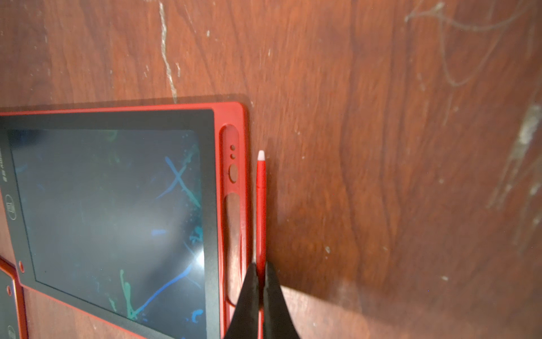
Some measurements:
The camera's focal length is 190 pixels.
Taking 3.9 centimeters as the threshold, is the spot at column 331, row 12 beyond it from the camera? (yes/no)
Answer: yes
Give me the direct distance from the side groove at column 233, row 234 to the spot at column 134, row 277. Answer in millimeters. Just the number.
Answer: 80
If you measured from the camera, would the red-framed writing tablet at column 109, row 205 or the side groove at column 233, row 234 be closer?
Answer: side groove
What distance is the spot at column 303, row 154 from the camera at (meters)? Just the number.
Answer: 0.080
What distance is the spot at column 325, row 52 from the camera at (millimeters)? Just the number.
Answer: 72
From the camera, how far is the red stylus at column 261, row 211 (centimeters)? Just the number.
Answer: 8.5
